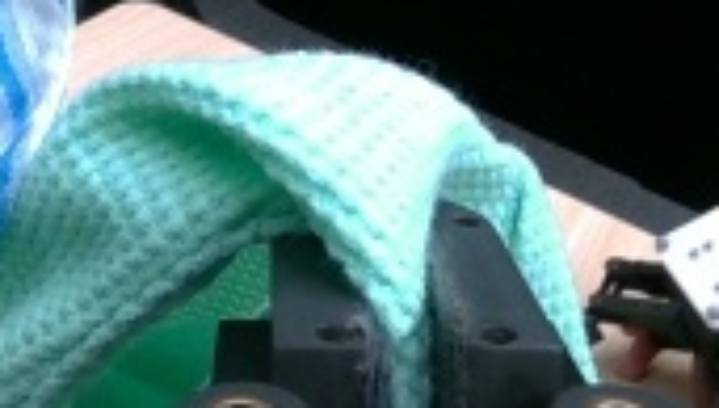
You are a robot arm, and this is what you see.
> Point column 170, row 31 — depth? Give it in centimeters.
Looks like 70.0 centimeters.
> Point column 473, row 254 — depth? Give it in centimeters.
Looks like 9.6 centimeters.
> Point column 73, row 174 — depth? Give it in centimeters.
Looks like 9.8 centimeters.
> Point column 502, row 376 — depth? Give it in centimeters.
Looks like 7.8 centimeters.
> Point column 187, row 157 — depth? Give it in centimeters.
Looks like 9.8 centimeters.
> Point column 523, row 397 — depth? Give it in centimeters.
Looks like 7.9 centimeters.
